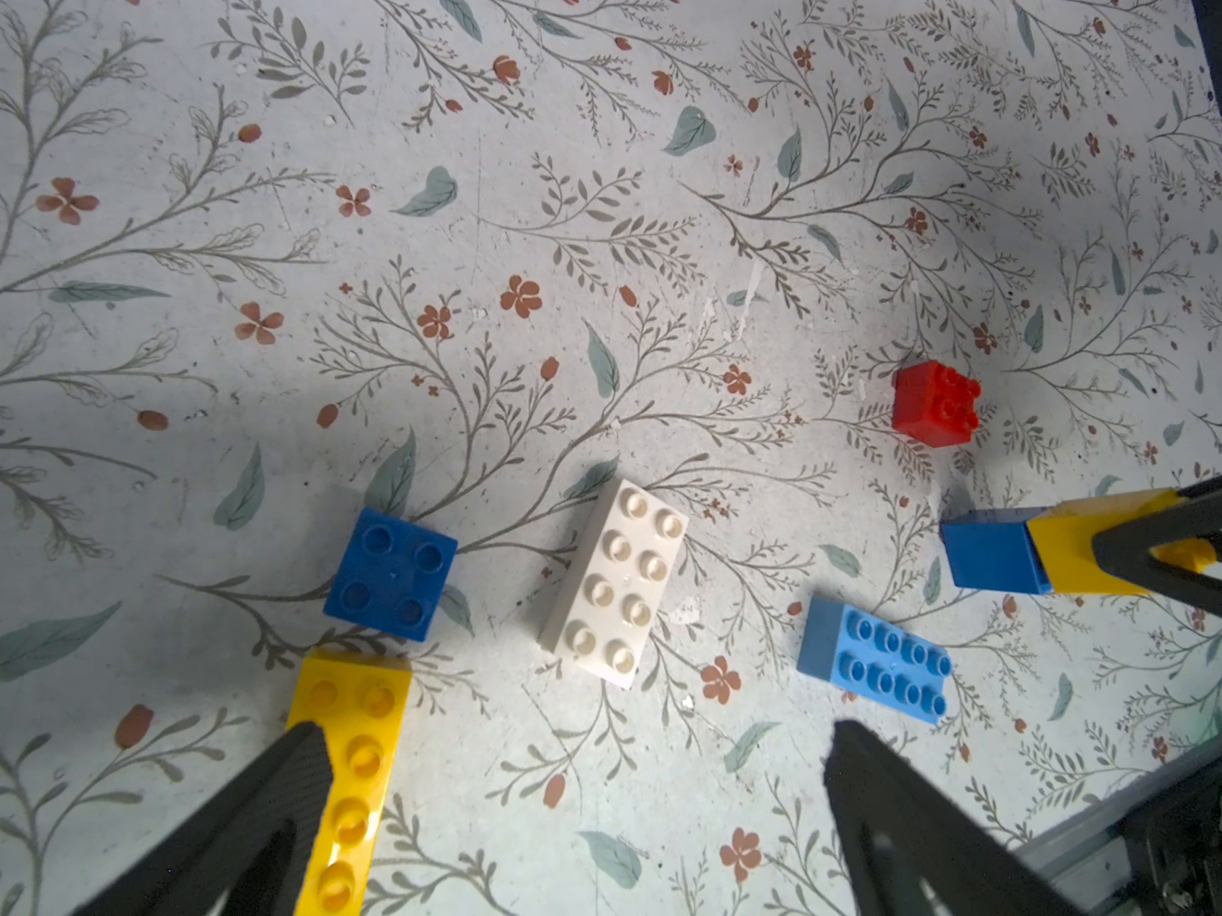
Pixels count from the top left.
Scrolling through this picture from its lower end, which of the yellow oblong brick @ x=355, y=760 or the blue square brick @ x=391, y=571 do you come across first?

the yellow oblong brick

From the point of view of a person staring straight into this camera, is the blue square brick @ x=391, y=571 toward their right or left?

right

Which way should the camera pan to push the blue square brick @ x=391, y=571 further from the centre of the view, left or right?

right

